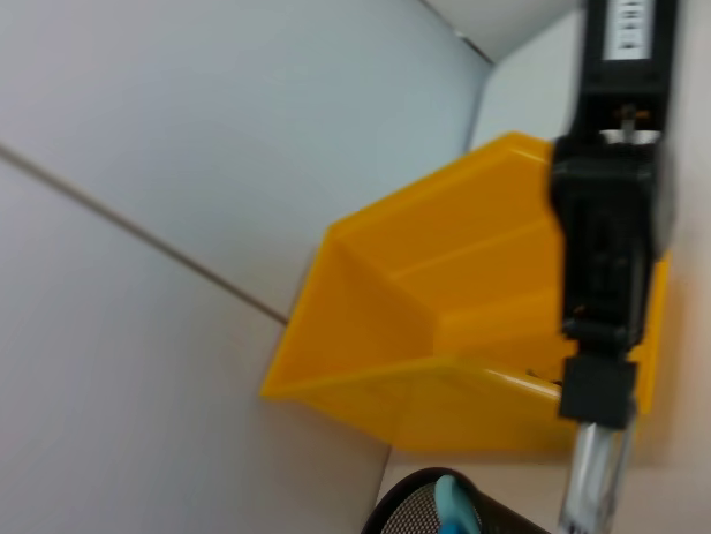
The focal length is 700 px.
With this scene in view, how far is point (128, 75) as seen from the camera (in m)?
0.489

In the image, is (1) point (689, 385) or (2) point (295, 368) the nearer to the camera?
(1) point (689, 385)

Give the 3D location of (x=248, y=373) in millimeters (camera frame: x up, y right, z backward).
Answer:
(-72, -73, -475)

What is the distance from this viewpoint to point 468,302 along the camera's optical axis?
0.519 meters

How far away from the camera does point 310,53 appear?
617 mm

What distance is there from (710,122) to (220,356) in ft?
1.122

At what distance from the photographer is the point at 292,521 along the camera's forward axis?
466 mm

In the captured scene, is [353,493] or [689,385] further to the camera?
[353,493]

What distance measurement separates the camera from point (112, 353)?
423 millimetres

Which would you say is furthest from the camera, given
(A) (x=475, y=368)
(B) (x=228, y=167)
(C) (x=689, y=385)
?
(B) (x=228, y=167)

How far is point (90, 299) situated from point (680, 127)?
0.385 meters

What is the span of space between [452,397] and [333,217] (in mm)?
247

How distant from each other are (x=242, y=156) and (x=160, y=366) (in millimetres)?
175

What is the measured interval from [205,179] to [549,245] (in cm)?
24.1

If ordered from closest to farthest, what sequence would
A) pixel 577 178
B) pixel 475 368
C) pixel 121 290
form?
1. pixel 577 178
2. pixel 475 368
3. pixel 121 290

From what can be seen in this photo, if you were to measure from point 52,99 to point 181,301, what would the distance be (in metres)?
0.151

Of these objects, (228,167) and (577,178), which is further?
(228,167)

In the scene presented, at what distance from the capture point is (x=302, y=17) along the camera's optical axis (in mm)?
626

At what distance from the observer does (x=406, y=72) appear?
2.279 feet

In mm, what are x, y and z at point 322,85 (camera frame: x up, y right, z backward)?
(157, -29, -611)

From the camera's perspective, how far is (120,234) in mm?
448

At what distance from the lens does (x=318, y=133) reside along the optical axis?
0.588 m

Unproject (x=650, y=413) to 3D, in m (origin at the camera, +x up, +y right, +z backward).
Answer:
(-0.076, 0.152, -0.367)
